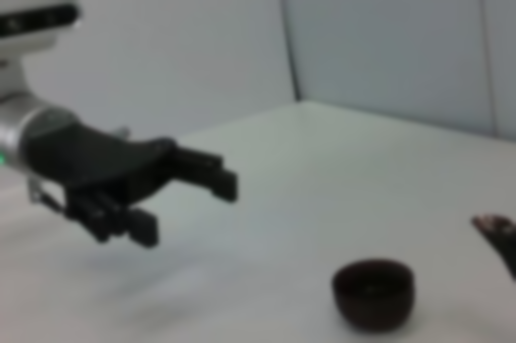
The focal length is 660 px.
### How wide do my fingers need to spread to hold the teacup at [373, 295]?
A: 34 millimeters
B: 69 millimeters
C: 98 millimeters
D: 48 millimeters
D

